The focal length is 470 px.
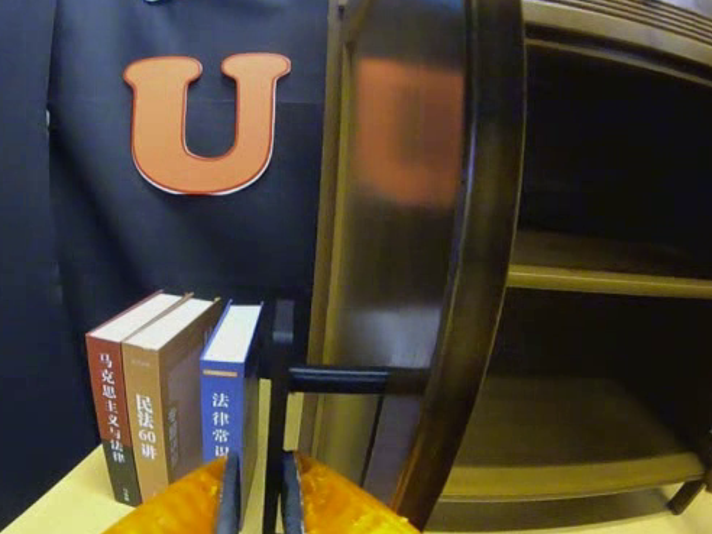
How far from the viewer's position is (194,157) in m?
0.720

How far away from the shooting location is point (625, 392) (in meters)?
0.600

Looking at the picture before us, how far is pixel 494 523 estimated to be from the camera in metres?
0.458

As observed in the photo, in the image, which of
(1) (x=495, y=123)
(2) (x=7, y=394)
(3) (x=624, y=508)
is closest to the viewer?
(1) (x=495, y=123)

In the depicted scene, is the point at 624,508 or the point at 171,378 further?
the point at 624,508

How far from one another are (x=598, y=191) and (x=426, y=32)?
1.839 ft

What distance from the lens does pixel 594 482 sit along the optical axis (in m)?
0.400

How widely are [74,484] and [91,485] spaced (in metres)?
0.022

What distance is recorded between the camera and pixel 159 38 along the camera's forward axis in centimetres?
66.5

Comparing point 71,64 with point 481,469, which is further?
point 71,64

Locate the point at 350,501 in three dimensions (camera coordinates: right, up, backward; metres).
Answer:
(0.001, -0.071, -0.109)

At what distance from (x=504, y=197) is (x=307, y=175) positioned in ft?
2.188

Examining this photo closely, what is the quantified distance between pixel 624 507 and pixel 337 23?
0.697 meters

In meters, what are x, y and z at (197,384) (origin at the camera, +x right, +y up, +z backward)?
(-0.158, -0.138, -0.437)

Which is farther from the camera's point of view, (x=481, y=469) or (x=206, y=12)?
(x=206, y=12)

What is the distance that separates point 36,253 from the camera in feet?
2.095

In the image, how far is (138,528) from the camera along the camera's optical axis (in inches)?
3.24

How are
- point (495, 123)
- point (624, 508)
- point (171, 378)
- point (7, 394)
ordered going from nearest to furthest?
point (495, 123) < point (171, 378) < point (624, 508) < point (7, 394)

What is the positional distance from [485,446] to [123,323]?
0.400m

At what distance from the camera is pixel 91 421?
0.791m

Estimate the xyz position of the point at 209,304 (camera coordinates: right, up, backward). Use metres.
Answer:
(-0.152, -0.045, -0.463)

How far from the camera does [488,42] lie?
0.289 ft

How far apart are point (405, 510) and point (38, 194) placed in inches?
30.30
